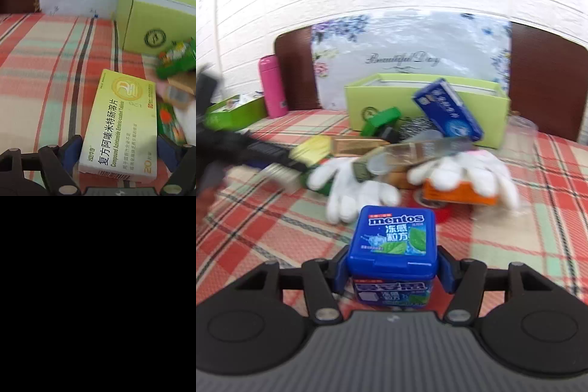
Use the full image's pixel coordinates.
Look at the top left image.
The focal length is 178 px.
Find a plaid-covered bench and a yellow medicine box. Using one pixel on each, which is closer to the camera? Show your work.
Plaid-covered bench: at (27, 76), depth: about 20.1 cm
Yellow medicine box: at (122, 122), depth: about 14.2 cm
Comparison: 14.2 < 20.1
Answer: yellow medicine box
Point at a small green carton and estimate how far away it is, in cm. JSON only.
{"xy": [179, 60], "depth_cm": 22.2}
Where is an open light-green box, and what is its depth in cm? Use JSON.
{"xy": [170, 29], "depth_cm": 25.1}
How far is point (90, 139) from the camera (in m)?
0.132
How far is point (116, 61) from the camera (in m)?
0.258
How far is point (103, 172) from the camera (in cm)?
12.2
